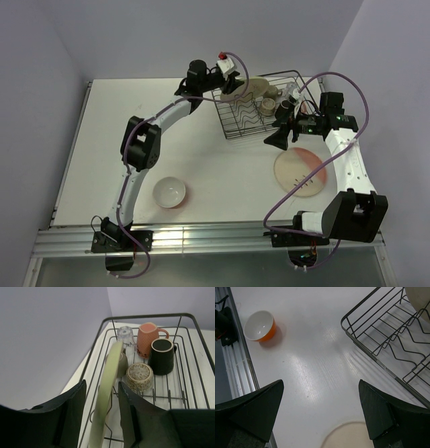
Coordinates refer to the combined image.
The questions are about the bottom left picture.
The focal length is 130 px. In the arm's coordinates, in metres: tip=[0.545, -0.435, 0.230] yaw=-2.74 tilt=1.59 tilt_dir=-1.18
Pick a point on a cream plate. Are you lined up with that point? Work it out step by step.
Cream plate: pixel (107, 384)
Where the gripper would land if lowered vertically: (102, 385)
Offset right in the picture: about 0.006 m
Offset up in the picture: about 0.001 m
Picture right, in the arm's axes = (cos(yaw), sin(yaw)) = (cos(-2.74), sin(-2.74)) = (-0.920, -0.391)
Picture up, in the arm's axes = (-sin(yaw), cos(yaw)) = (0.391, -0.920)
Move = offset right * picture right + offset up * picture up = 0.006 * (-0.920, -0.391) + 0.001 * (0.391, -0.920) = (-0.005, -0.003) m
Goal = tip + move = (0.545, -0.435) + (-0.005, -0.003) = (0.540, -0.438) m
Distance to move = sqrt((-0.005)^2 + (-0.003)^2) = 0.006 m
Lined up (within 0.02 m)? 0.006 < 0.02, so yes
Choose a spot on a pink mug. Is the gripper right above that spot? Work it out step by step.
Pink mug: pixel (148, 337)
Where the gripper would land if lowered vertically: (102, 385)
Offset right in the picture: about 0.092 m
Offset up in the picture: about 0.206 m
Picture right, in the arm's axes = (cos(yaw), sin(yaw)) = (cos(-2.74), sin(-2.74)) = (-0.920, -0.391)
Picture up, in the arm's axes = (-sin(yaw), cos(yaw)) = (0.391, -0.920)
Move = offset right * picture right + offset up * picture up = 0.092 * (-0.920, -0.391) + 0.206 * (0.391, -0.920) = (-0.004, -0.225) m
Goal = tip + move = (0.545, -0.435) + (-0.004, -0.225) = (0.541, -0.660) m
Distance to move = sqrt((-0.004)^2 + (-0.225)^2) = 0.225 m
Lined up (within 0.02 m)? 0.225 >= 0.02, so no
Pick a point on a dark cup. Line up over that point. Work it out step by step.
Dark cup: pixel (162, 354)
Where the gripper would land if lowered vertically: (102, 385)
Offset right in the picture: about 0.112 m
Offset up in the picture: about 0.141 m
Picture right, in the arm's axes = (cos(yaw), sin(yaw)) = (cos(-2.74), sin(-2.74)) = (-0.920, -0.391)
Picture up, in the arm's axes = (-sin(yaw), cos(yaw)) = (0.391, -0.920)
Move = offset right * picture right + offset up * picture up = 0.112 * (-0.920, -0.391) + 0.141 * (0.391, -0.920) = (-0.048, -0.174) m
Goal = tip + move = (0.545, -0.435) + (-0.048, -0.174) = (0.497, -0.609) m
Distance to move = sqrt((-0.048)^2 + (-0.174)^2) = 0.180 m
Lined up before the move (within 0.02 m)? 0.180 >= 0.02, so no
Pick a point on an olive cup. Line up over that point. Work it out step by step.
Olive cup: pixel (123, 365)
Where the gripper would land if lowered vertically: (102, 385)
Offset right in the picture: about 0.019 m
Offset up in the picture: about 0.149 m
Picture right, in the arm's axes = (cos(yaw), sin(yaw)) = (cos(-2.74), sin(-2.74)) = (-0.920, -0.391)
Picture up, in the arm's axes = (-sin(yaw), cos(yaw)) = (0.391, -0.920)
Move = offset right * picture right + offset up * picture up = 0.019 * (-0.920, -0.391) + 0.149 * (0.391, -0.920) = (0.041, -0.145) m
Goal = tip + move = (0.545, -0.435) + (0.041, -0.145) = (0.586, -0.580) m
Distance to move = sqrt(0.041^2 + (-0.145)^2) = 0.151 m
Lined up before the move (within 0.02 m)? 0.151 >= 0.02, so no
